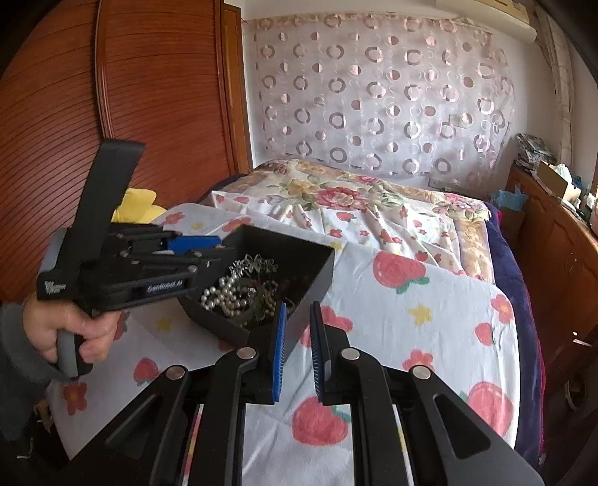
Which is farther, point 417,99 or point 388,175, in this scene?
point 388,175

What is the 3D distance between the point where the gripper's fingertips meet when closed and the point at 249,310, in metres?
0.109

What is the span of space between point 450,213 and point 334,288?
96.0 centimetres

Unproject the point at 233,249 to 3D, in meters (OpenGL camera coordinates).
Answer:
(-0.060, 0.002, -0.212)

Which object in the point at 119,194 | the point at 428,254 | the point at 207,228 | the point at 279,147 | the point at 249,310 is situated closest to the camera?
the point at 119,194

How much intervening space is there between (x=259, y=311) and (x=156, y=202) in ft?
2.991

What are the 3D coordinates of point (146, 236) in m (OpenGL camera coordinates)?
(-0.139, 0.014, -0.178)

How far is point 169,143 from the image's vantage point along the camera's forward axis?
2.720ft

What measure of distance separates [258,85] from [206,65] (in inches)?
43.31

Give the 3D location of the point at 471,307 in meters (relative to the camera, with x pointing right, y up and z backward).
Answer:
(0.222, -0.070, -0.226)

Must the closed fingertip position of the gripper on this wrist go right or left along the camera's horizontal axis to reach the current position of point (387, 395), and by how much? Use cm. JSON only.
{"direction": "right", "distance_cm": 2.6}

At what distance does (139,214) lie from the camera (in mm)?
607

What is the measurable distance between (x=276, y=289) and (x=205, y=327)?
0.295 ft

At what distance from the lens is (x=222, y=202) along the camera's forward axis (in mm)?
887

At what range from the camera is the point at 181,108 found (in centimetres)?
81.4

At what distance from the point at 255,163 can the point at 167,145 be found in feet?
5.008

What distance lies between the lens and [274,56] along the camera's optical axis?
4.882 feet

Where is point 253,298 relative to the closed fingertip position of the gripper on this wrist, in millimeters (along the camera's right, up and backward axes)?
(-48, -13, -108)

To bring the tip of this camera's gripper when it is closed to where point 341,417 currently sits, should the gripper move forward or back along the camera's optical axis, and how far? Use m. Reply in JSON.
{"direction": "forward", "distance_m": 0.026}

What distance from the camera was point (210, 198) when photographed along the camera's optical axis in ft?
2.999

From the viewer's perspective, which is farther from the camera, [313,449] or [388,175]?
[388,175]

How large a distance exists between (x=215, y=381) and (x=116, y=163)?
11.4cm

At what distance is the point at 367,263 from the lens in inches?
11.86

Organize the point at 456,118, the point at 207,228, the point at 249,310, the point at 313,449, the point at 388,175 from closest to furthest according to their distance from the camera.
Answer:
the point at 313,449
the point at 249,310
the point at 207,228
the point at 456,118
the point at 388,175

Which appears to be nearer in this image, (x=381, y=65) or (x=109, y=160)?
(x=109, y=160)

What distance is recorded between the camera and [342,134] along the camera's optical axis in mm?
1759

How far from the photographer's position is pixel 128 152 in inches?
3.52
